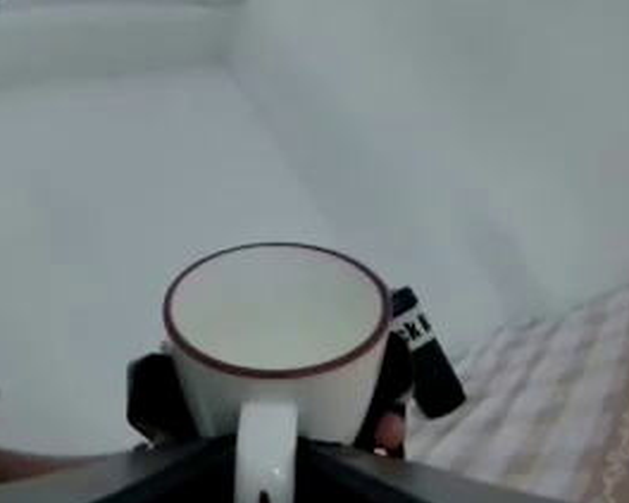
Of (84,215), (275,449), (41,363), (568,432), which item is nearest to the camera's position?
(275,449)

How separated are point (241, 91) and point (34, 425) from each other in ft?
3.40

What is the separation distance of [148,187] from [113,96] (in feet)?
1.14

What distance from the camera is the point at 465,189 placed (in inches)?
25.10

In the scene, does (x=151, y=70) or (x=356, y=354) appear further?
(x=151, y=70)

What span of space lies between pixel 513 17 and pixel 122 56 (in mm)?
1006

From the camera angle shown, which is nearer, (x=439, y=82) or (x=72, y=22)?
(x=439, y=82)

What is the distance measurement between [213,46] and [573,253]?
3.695 feet

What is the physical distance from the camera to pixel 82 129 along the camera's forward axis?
79.8cm

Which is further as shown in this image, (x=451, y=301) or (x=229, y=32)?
(x=229, y=32)

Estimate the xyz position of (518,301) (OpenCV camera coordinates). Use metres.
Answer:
(0.370, 0.088, 0.618)

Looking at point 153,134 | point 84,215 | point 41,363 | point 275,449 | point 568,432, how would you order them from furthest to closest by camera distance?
point 153,134
point 84,215
point 41,363
point 568,432
point 275,449

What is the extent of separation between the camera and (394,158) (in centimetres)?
73.4

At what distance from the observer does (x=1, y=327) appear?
0.54 metres

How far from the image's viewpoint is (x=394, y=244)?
2.628ft

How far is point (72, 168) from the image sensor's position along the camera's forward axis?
0.74 meters

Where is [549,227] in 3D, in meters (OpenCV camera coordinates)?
(0.382, -0.039, 0.544)

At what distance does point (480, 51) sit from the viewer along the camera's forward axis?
20.97 inches

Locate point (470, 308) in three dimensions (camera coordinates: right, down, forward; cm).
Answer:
(31.4, 11.3, 70.0)

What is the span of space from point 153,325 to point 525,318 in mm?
711

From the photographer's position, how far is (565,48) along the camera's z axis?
43.8cm

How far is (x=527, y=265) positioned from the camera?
58.9cm

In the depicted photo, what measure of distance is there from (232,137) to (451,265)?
2.173 ft
